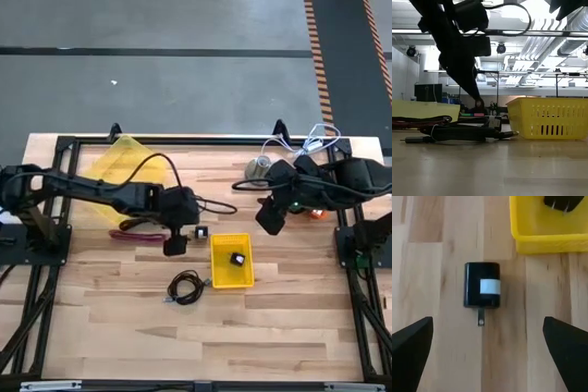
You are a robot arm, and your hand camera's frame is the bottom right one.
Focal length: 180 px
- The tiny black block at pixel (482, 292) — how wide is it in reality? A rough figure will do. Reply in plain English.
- Roughly 3cm.
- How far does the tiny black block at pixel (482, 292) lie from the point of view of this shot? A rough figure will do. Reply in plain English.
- I'd say 15cm.
